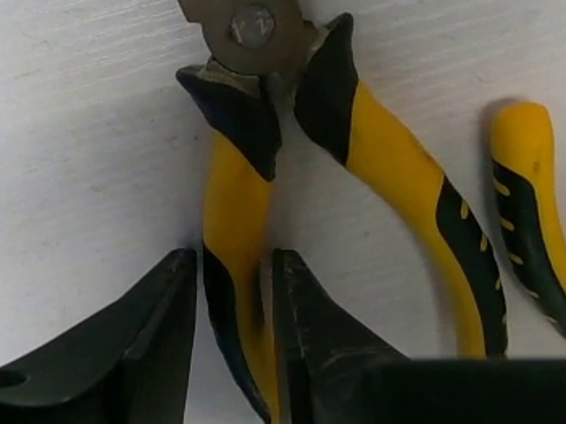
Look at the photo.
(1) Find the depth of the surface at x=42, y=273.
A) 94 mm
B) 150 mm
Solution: B)
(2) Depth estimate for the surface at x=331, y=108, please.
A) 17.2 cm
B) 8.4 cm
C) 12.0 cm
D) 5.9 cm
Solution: C)
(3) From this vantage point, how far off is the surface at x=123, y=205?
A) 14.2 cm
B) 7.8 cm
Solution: A)
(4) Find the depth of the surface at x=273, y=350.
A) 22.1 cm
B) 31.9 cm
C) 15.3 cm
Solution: C)
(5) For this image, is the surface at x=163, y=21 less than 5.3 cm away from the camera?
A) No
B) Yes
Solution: A)
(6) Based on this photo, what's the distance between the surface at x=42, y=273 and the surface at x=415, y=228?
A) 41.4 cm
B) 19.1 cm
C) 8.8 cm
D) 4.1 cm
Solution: C)
